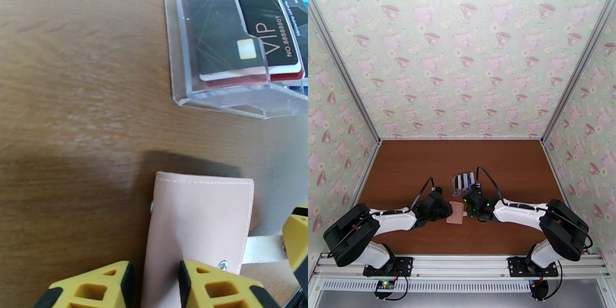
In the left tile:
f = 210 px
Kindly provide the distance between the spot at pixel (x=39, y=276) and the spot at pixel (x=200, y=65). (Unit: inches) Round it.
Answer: ~5 inches.
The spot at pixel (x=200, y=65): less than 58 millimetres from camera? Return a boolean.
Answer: False
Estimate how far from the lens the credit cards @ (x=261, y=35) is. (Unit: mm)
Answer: ~82 millimetres.
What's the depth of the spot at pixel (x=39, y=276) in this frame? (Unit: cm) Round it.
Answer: ~7 centimetres.
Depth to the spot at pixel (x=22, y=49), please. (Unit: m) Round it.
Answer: ~0.06 metres.
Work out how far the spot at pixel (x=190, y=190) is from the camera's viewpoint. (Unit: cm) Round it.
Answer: ~9 centimetres.
